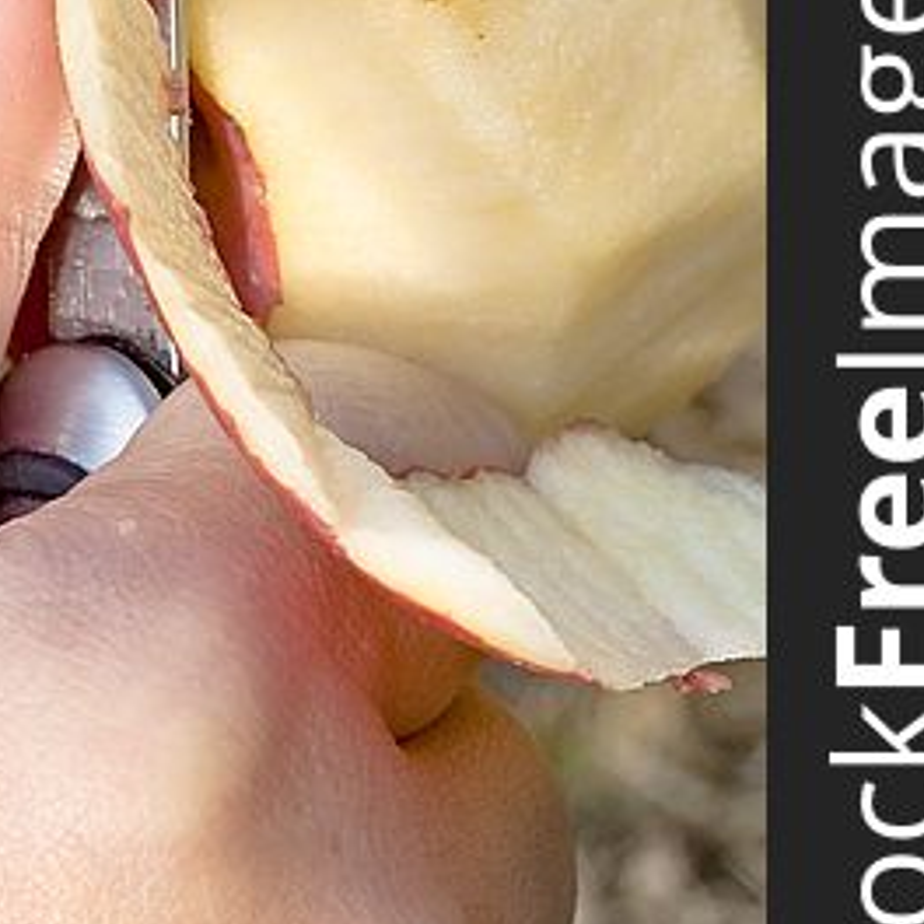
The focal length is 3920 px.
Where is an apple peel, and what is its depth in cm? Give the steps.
Position in the image: (421, 537)
Edge pixels: (57, 33), (694, 677)
Span in pixels = √((694 - 57)² + (677 - 33)²) = 906 px
Real span ≈ 6.5 cm
Depth = focal length · real span / span in pixels = 3920 · 6.5 / 906 = 28.1 cm
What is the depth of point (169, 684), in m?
0.276
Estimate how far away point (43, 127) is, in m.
0.301
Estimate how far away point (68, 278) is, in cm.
31.3
